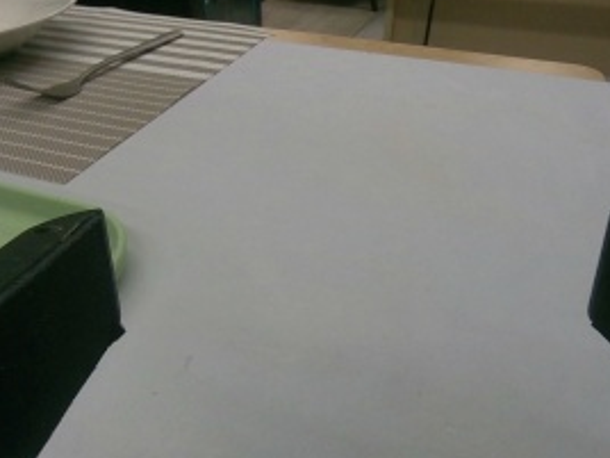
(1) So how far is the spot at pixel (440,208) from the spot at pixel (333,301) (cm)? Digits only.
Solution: 8.4
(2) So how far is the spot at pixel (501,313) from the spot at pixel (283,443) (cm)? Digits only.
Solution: 9.6
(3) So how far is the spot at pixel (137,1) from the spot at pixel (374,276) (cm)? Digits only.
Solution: 145.0
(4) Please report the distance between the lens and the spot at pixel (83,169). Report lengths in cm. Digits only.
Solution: 27.1
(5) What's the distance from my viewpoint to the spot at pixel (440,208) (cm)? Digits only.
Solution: 24.3
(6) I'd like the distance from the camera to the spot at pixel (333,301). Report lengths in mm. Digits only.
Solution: 193
